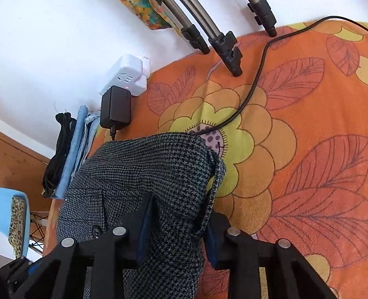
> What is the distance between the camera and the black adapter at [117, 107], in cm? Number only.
26.1
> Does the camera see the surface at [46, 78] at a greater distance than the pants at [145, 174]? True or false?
true
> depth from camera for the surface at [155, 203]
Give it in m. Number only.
0.111
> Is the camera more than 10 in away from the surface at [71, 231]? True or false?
false
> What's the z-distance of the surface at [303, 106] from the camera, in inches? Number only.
4.6
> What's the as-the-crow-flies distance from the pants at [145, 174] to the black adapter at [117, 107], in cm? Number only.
17.9
